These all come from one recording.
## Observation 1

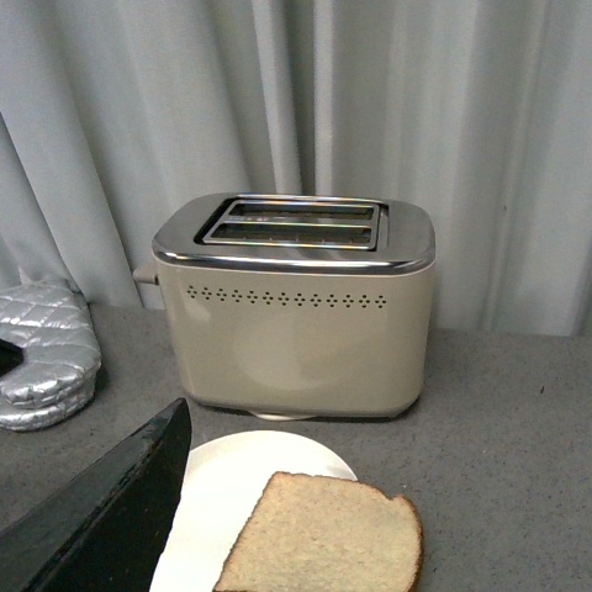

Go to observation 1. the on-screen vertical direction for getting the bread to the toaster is up
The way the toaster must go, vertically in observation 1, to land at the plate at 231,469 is down.
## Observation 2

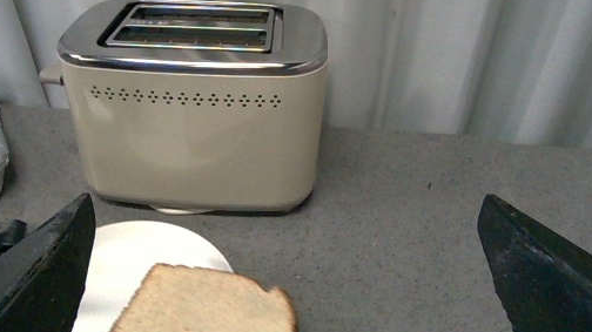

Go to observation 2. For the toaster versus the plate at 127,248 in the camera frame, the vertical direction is up.
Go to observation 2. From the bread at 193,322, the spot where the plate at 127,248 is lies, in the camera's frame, 72 mm to the left, 26 mm up and 94 mm forward.
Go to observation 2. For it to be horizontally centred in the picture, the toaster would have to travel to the right.
